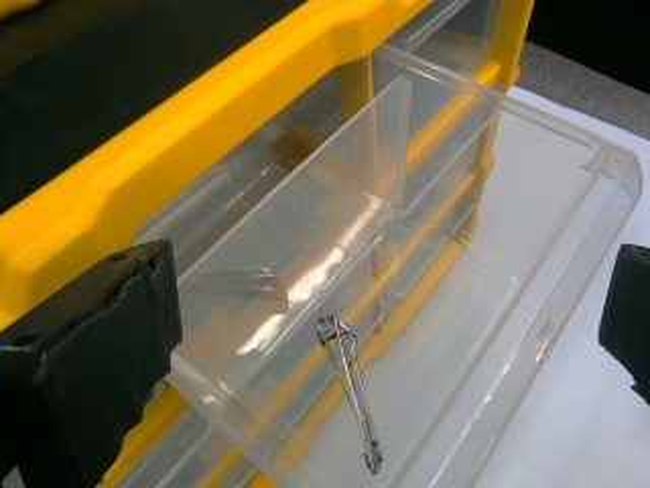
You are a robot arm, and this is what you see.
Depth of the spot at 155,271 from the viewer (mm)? ~81 mm
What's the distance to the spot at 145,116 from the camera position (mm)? ~111 mm
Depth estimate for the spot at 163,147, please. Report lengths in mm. ~108 mm
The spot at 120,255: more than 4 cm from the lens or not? Yes
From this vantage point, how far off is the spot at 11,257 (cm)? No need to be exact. ~9 cm
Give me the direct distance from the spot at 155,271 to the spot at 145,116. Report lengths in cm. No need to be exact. ~5 cm
